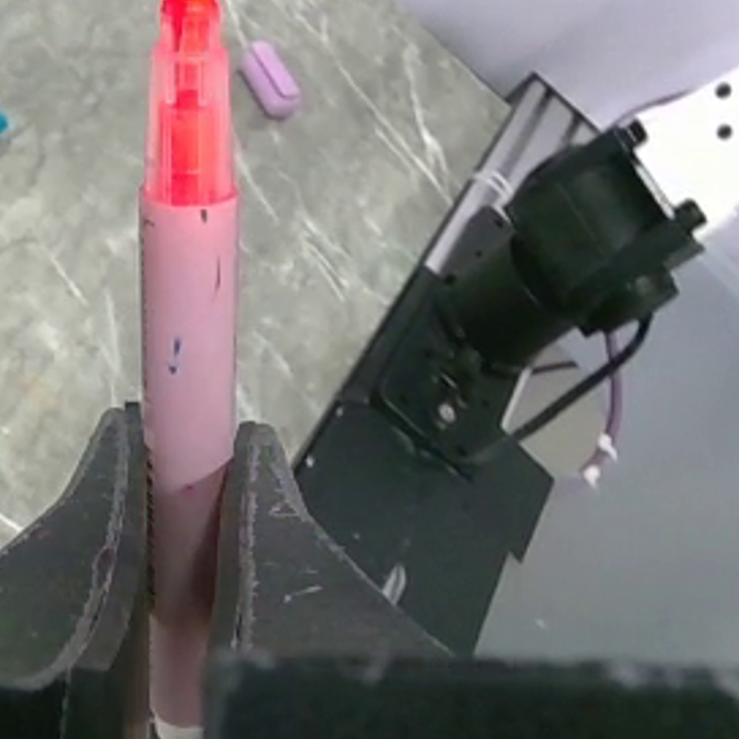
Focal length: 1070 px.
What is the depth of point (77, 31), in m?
0.574
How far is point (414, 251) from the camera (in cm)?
62.9
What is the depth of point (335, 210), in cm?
61.0
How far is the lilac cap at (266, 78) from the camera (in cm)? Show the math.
Real span ≈ 5.1 cm
Edge pixels: (245, 45), (291, 115)
Apparent span = √((291 - 245)² + (115 - 45)²) = 84 px
Distance from the camera = focal length · real span / apparent span = 1070 · 5.1 / 84 = 65.0 cm
